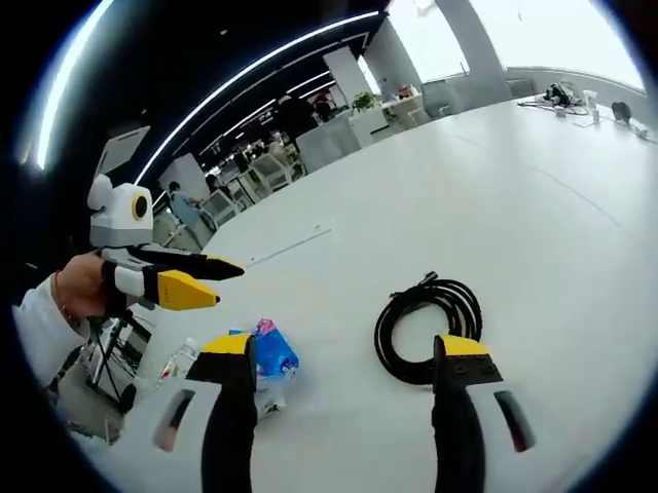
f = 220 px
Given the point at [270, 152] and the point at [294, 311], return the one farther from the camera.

point at [270, 152]

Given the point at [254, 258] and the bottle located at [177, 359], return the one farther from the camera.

point at [254, 258]

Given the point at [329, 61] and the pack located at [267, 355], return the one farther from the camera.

point at [329, 61]

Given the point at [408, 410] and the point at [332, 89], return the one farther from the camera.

point at [332, 89]

